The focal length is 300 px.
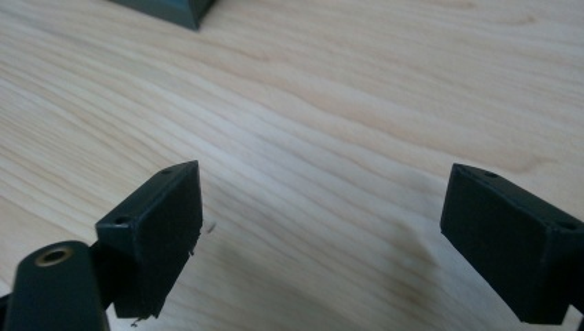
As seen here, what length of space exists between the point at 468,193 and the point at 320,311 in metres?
0.059

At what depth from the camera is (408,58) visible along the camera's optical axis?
0.158 meters

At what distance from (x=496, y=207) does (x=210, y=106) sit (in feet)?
0.399

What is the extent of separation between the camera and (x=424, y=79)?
0.150m

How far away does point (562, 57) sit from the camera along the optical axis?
0.510ft

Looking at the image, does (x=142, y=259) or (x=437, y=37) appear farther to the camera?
(x=437, y=37)

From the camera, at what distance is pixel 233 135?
0.446ft

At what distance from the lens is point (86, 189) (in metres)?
0.125

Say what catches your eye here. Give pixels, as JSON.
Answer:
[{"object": "basket", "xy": [170, 10]}]

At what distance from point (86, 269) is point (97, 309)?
0.011 m

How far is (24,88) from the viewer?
155mm

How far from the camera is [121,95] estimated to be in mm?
151

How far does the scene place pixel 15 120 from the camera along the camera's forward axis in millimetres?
144

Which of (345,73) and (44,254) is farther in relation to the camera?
(345,73)

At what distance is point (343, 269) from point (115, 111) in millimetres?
129

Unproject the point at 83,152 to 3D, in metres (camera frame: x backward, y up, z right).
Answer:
(-0.134, 0.006, -0.094)

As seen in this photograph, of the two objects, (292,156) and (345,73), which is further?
(345,73)

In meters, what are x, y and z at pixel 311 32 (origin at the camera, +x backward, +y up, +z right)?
(-0.171, 0.077, 0.012)
